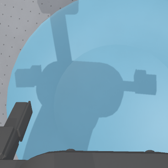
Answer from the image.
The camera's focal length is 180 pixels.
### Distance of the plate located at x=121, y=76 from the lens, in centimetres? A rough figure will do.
About 21 cm.

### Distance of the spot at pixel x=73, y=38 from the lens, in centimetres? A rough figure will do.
About 21 cm.

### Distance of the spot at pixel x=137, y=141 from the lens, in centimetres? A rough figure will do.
About 21 cm.

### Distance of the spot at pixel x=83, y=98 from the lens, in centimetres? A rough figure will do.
About 22 cm.

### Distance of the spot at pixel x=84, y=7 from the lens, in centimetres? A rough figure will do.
About 20 cm.

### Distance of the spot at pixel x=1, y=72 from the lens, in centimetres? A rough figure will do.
About 24 cm.

